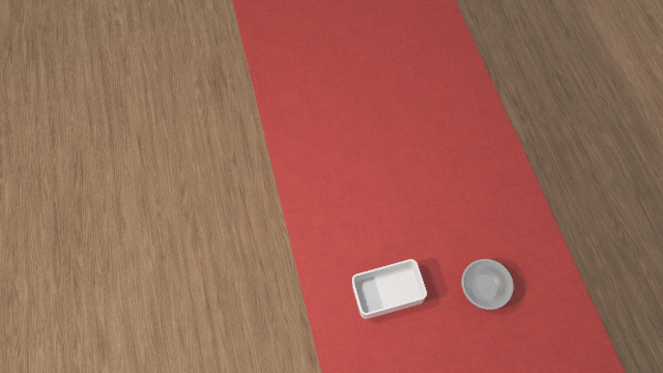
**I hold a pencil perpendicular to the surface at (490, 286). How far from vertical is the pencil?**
1 degree

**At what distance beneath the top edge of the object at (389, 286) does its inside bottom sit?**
2.2 in

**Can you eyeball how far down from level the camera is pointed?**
67 degrees

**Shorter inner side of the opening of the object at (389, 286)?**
3.2 in

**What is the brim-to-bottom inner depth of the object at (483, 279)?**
1.4 in

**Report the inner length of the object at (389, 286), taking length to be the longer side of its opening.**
5.5 in

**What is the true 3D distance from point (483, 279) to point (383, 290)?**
8.7 in

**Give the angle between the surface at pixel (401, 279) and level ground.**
0 degrees

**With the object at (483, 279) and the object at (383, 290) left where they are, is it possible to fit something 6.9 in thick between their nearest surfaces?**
No

